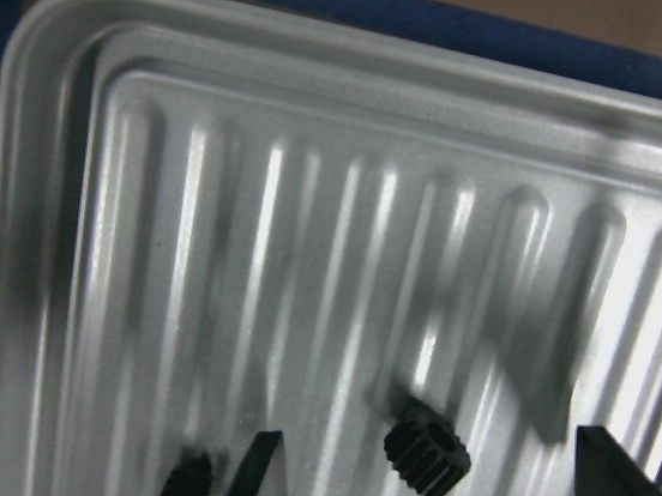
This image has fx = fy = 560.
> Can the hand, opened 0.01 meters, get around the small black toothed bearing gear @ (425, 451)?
No.
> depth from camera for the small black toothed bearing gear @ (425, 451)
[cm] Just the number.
13.9
